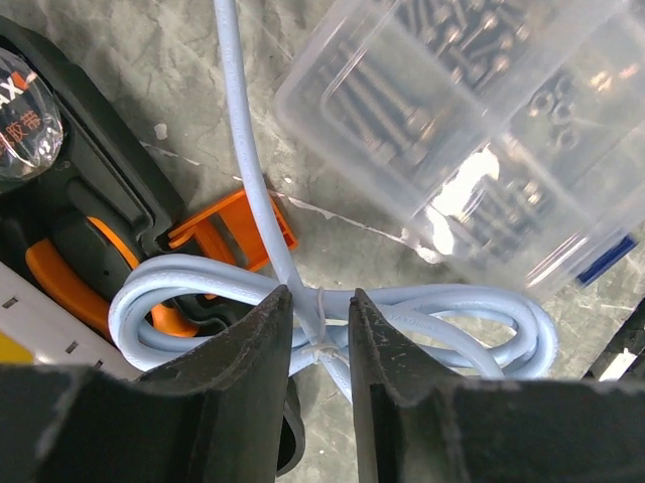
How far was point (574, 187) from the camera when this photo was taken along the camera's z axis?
199 millimetres

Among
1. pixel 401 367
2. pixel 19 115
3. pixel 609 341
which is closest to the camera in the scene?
pixel 401 367

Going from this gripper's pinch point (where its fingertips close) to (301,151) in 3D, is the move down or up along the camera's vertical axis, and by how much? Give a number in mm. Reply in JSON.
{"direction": "up", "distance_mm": 59}

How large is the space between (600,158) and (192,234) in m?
0.19

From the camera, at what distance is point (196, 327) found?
207mm

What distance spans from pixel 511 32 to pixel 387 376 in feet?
0.53

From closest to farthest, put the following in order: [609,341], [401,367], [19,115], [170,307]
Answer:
[401,367], [19,115], [170,307], [609,341]

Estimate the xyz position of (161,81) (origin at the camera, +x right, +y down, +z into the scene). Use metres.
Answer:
(-0.069, -0.069, 0.190)

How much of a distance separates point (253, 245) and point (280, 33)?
0.09 meters

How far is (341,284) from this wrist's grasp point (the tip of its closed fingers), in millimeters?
76

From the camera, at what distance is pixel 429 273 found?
0.720 ft

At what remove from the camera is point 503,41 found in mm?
177

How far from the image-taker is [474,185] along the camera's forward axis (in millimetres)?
201

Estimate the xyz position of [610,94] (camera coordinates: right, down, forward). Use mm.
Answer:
(125, -64, 182)

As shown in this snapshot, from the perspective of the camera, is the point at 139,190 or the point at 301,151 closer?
the point at 139,190

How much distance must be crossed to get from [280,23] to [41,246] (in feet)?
0.47

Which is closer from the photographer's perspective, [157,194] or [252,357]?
[252,357]

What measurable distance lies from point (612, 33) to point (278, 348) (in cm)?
18.3

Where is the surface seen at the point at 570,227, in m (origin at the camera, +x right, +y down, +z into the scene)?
(0.121, -0.007, 0.207)

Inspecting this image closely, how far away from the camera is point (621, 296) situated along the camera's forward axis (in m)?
0.22

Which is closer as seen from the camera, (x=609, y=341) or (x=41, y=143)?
(x=41, y=143)

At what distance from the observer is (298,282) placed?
0.16m

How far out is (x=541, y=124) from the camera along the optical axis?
0.619 feet

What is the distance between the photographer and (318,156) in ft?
0.65

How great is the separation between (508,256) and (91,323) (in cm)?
20.3

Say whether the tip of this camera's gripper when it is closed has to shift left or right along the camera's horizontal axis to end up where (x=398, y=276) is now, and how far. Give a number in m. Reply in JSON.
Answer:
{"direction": "right", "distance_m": 0.039}

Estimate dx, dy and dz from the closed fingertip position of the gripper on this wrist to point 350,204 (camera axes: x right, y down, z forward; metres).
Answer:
(0.014, -0.036, 0.058)
